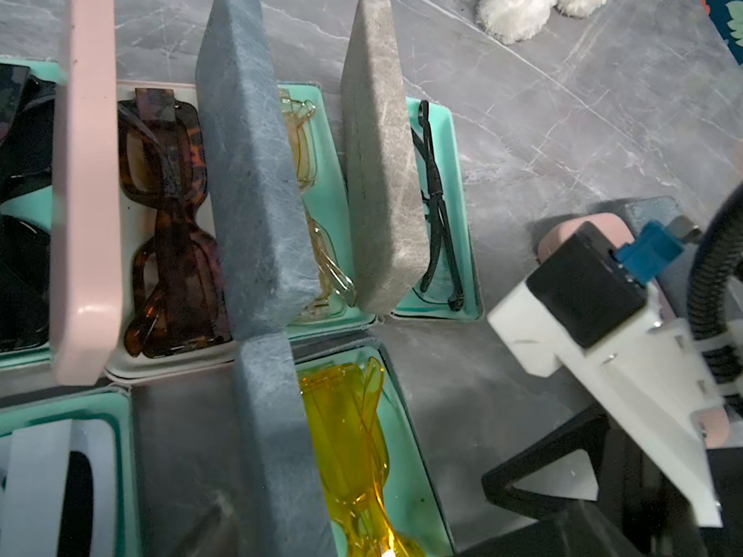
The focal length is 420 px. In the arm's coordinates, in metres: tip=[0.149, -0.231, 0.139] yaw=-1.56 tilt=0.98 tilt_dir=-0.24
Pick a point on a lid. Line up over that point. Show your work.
Lid: at (283, 492)
Going straight down, the gripper lands at: (317, 518)
Error right in the picture: about -0.025 m
Error up in the picture: about 0.007 m
Picture right, in the arm's axes = (cos(yaw), sin(yaw)) = (cos(-1.56), sin(-1.56)) = (0.011, -1.000)
Picture up, in the arm's axes = (-sin(yaw), cos(yaw)) = (1.000, 0.011)
Move = error right * picture right + error up * picture up = -0.025 * (0.011, -1.000) + 0.007 * (1.000, 0.011) = (0.007, 0.025) m
Target = tip + move = (0.149, -0.231) + (0.007, 0.025) = (0.156, -0.206) m
Distance to move = sqrt(0.007^2 + 0.025^2) = 0.026 m
Already lined up (within 0.02 m)? 0.026 >= 0.02, so no
